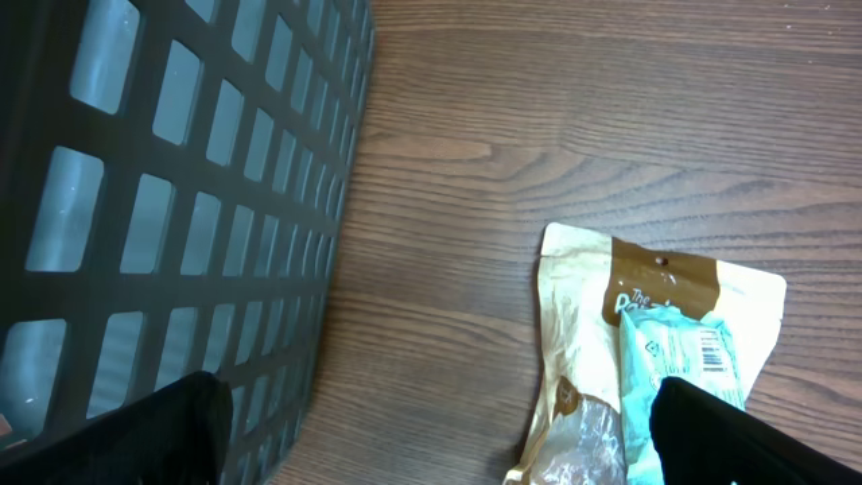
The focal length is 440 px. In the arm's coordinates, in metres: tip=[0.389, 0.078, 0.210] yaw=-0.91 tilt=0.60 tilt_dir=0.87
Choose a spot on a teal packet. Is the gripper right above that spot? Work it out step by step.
Teal packet: at (675, 345)
Going straight down, the gripper lands at: (473, 330)
Error right in the image ≈ 0.116 m
Error up in the image ≈ -0.004 m
Image right, in the arm's axes = (cos(yaw), sin(yaw)) = (cos(-0.91), sin(-0.91)) = (0.614, -0.790)
Image up, in the arm's axes = (-sin(yaw), cos(yaw)) = (0.790, 0.614)
Move = error right * image right + error up * image up = 0.116 * (0.614, -0.790) + (-0.004) * (0.790, 0.614) = (0.068, -0.094) m
New position = tip + move = (0.389, 0.078) + (0.068, -0.094) = (0.457, -0.016) m
Length of the move = sqrt(0.068^2 + (-0.094)^2) = 0.116 m
Lined up (within 0.02 m)? 0.116 >= 0.02, so no
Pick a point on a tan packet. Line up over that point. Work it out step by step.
Tan packet: at (602, 275)
Going straight down, the gripper lands at: (473, 330)
Error right in the image ≈ 0.083 m
Error up in the image ≈ 0.037 m
Image right, in the arm's axes = (cos(yaw), sin(yaw)) = (cos(-0.91), sin(-0.91)) = (0.614, -0.790)
Image up, in the arm's axes = (-sin(yaw), cos(yaw)) = (0.790, 0.614)
Move = error right * image right + error up * image up = 0.083 * (0.614, -0.790) + 0.037 * (0.790, 0.614) = (0.080, -0.043) m
New position = tip + move = (0.389, 0.078) + (0.080, -0.043) = (0.469, 0.035) m
Length of the move = sqrt(0.080^2 + (-0.043)^2) = 0.091 m
Lined up already (within 0.02 m)? 0.091 >= 0.02, so no
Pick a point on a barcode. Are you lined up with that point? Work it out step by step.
Barcode: at (710, 344)
Going straight down, the gripper lands at: (473, 330)
Error right in the image ≈ 0.140 m
Error up in the image ≈ -0.004 m
Image right, in the arm's axes = (cos(yaw), sin(yaw)) = (cos(-0.91), sin(-0.91)) = (0.614, -0.790)
Image up, in the arm's axes = (-sin(yaw), cos(yaw)) = (0.790, 0.614)
Move = error right * image right + error up * image up = 0.140 * (0.614, -0.790) + (-0.004) * (0.790, 0.614) = (0.083, -0.113) m
New position = tip + move = (0.389, 0.078) + (0.083, -0.113) = (0.472, -0.035) m
Length of the move = sqrt(0.083^2 + (-0.113)^2) = 0.140 m
Lined up (within 0.02 m)? 0.140 >= 0.02, so no
